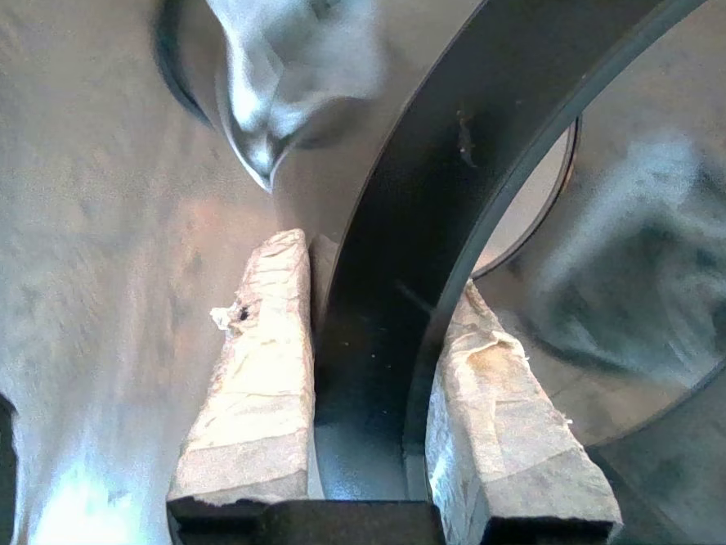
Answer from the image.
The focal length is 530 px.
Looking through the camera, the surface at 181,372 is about 36 inches away.
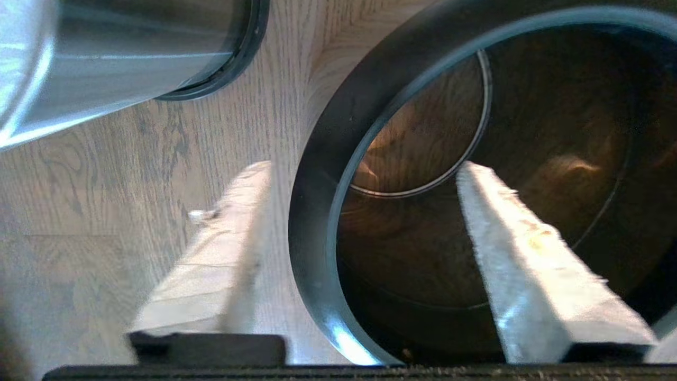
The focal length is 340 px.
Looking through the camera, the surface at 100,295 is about 21 inches away.
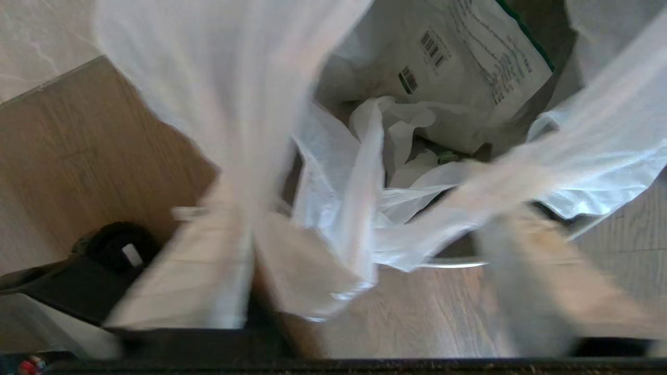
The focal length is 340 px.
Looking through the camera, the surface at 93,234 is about 24 inches away.
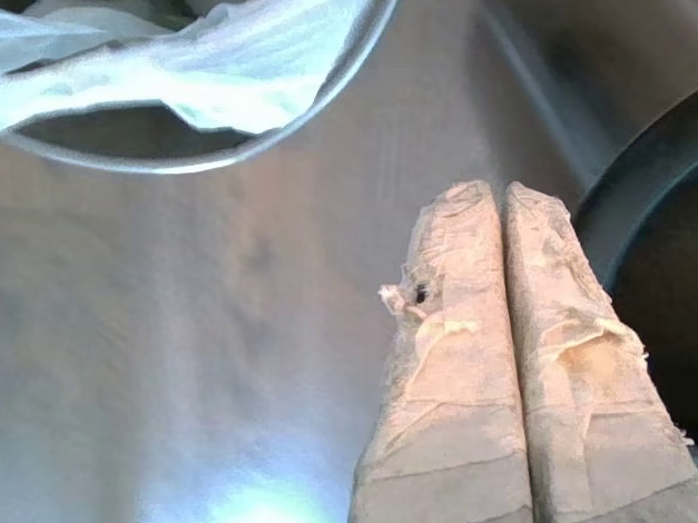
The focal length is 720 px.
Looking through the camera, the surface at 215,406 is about 30 inches away.
